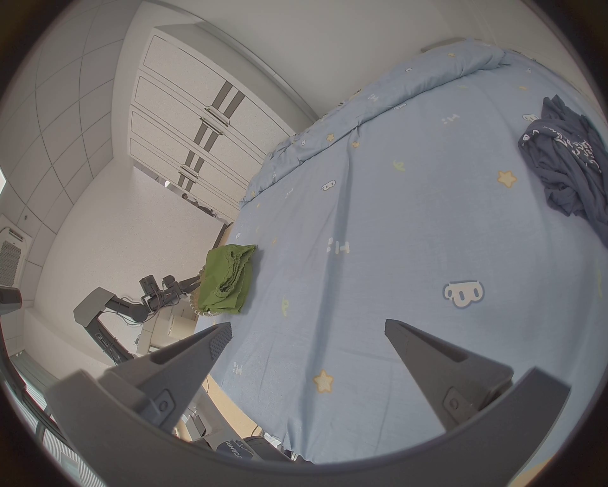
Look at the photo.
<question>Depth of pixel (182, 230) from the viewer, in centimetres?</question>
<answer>290.2</answer>
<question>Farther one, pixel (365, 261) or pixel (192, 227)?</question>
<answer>pixel (192, 227)</answer>
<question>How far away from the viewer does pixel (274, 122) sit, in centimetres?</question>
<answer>103.8</answer>
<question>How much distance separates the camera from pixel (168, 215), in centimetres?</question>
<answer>271.4</answer>
